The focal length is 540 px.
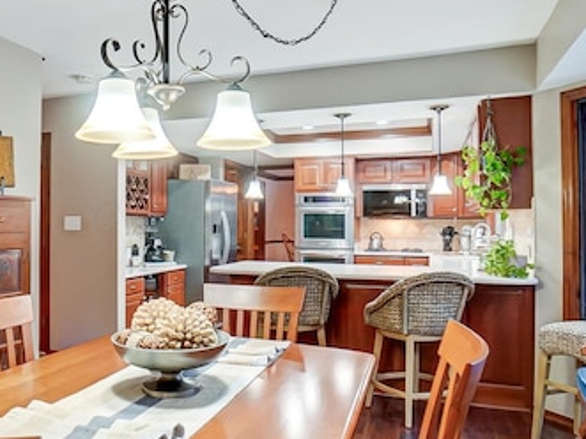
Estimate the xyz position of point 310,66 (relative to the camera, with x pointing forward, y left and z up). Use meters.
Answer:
(3.97, -0.11, 1.10)

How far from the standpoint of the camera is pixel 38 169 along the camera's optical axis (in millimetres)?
3424

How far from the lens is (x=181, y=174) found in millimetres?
6062

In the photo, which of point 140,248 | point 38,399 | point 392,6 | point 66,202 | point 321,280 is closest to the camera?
point 38,399

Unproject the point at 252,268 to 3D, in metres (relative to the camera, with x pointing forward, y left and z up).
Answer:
(4.10, 0.32, -0.37)

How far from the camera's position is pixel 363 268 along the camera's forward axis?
14.3 ft

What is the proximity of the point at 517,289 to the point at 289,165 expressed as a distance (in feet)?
15.7

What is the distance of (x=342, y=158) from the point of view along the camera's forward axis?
20.2 ft

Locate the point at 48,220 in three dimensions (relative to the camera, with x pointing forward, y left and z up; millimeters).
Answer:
(4432, 2115, -8)

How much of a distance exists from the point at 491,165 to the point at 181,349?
3.00 metres

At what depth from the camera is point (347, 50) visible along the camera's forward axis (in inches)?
142

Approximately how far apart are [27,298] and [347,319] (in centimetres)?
246

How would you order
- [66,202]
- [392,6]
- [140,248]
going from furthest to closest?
[140,248] → [66,202] → [392,6]

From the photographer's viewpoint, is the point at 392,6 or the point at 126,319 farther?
the point at 126,319

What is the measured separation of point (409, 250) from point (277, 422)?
575 cm

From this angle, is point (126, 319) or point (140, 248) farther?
point (140, 248)

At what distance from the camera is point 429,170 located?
6.76 m

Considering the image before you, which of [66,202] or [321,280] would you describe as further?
[66,202]

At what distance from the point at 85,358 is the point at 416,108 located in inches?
122

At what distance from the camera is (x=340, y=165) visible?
21.9 feet

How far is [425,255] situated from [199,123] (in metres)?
3.38

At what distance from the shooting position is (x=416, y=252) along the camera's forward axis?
6752mm

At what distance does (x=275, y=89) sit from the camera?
13.4 ft
